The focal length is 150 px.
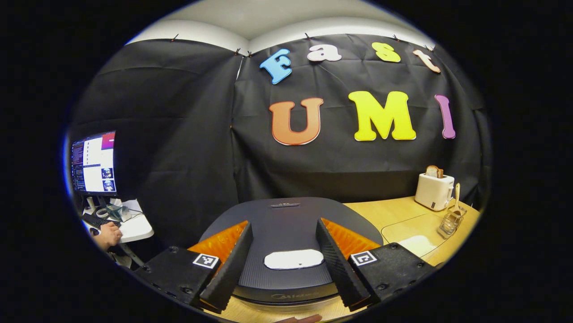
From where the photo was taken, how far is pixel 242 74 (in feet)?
2.799

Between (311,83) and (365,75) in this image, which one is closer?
(365,75)

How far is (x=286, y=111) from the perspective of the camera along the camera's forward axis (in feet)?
2.516

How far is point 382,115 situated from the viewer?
544 millimetres

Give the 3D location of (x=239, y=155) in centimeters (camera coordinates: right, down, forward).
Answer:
(-28.4, -4.8, 84.6)

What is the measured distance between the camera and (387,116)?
1.742 feet

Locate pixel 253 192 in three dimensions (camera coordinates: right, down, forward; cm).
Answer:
(-19.7, 20.7, 85.3)

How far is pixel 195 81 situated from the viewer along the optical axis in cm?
62.5

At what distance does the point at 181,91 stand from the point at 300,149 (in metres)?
0.821

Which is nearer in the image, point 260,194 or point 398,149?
point 398,149

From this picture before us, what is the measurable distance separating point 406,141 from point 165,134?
4.072 ft

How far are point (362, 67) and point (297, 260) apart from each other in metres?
0.935

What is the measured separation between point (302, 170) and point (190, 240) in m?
0.835

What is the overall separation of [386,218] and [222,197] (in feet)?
2.850

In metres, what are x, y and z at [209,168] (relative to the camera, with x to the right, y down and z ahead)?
(-0.441, 0.034, 0.748)

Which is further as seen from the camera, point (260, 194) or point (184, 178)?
point (260, 194)

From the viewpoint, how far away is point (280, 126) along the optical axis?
77.3cm

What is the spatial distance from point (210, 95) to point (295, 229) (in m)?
0.948

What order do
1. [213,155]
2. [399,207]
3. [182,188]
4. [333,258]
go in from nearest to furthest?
[333,258], [399,207], [182,188], [213,155]

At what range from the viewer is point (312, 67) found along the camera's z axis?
2.245ft

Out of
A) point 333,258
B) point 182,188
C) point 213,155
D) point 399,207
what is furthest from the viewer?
point 213,155

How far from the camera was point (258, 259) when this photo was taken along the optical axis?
4.04 inches

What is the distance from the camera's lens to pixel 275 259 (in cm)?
10.1
